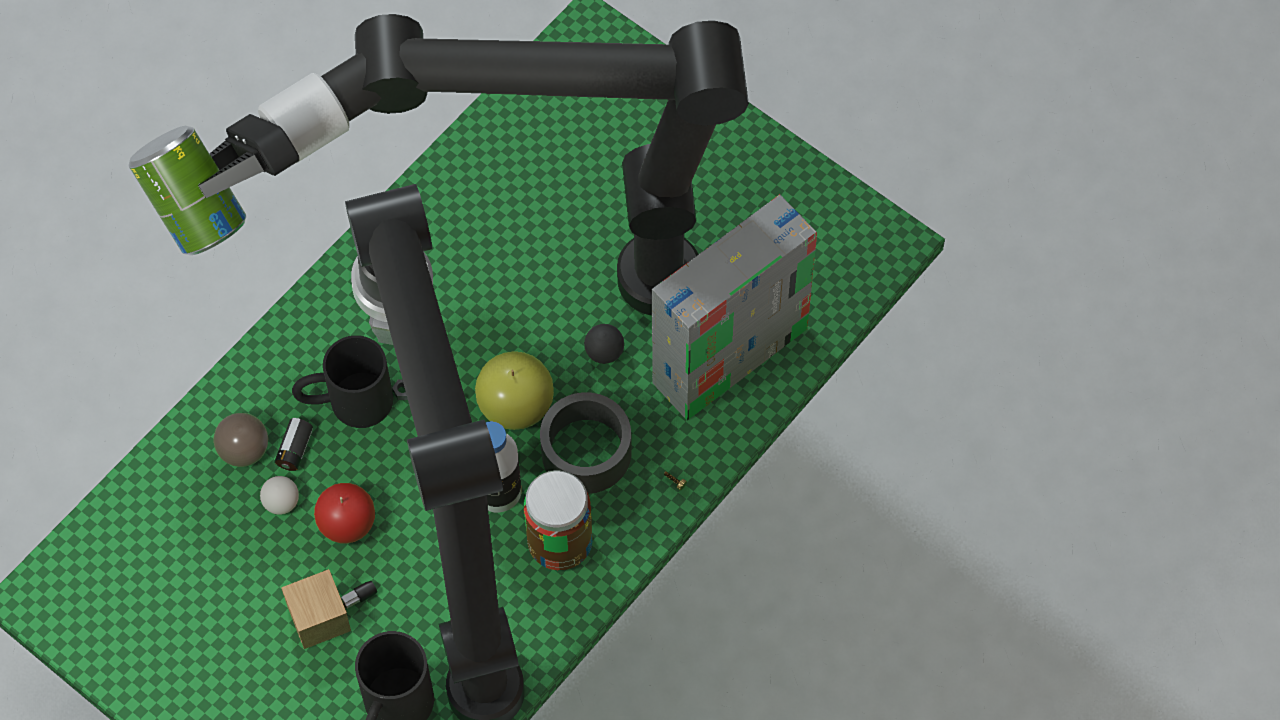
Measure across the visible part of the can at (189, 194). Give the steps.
True size ≈ 11.9 cm
Edge pixels: (155, 138), (219, 242)
Size in pixels = √((219 − 155)² + (242 − 138)²) = 122 px
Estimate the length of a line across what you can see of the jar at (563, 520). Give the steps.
True size ≈ 6.6 cm
Edge pixels: (525, 520), (590, 520)
Size in pixels = 590 − 525 = 65 px
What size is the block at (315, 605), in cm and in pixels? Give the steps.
True size ≈ 6.6 cm
Edge pixels: (305, 579), (328, 639)
Size in pixels = √((328 − 305)² + (639 − 579)²) = 64 px
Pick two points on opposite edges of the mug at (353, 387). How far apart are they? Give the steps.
True size ≈ 9.0 cm
Edge pixels: (324, 358), (384, 418)
Size in pixels = √((384 − 324)² + (418 − 358)²) = 85 px
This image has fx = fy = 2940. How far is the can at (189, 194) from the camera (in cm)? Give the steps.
Distance = focal length × true size ÷ size in pixels = 2940 × 11.9 ÷ 122 = 286.8 cm
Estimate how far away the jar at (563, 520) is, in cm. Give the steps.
Distance = focal length × true size ÷ size in pixels = 2940 × 6.6 ÷ 65 = 298.5 cm
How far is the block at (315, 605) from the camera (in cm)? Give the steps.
Distance = focal length × true size ÷ size in pixels = 2940 × 6.6 ÷ 64 = 303.2 cm
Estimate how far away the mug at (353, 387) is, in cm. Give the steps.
Distance = focal length × true size ÷ size in pixels = 2940 × 9.0 ÷ 85 = 311.3 cm
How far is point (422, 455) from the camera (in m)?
2.351
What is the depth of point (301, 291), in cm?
318.0
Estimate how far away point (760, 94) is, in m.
4.111
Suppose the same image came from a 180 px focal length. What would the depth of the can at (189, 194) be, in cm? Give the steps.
Distance = focal length × true size ÷ size in pixels = 180 × 11.9 ÷ 122 = 17.6 cm
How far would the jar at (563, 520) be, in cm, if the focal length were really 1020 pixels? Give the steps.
Distance = focal length × true size ÷ size in pixels = 1020 × 6.6 ÷ 65 = 103.6 cm
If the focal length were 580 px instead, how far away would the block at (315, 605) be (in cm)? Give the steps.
Distance = focal length × true size ÷ size in pixels = 580 × 6.6 ÷ 64 = 59.8 cm
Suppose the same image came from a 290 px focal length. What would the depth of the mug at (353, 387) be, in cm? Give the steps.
Distance = focal length × true size ÷ size in pixels = 290 × 9.0 ÷ 85 = 30.7 cm
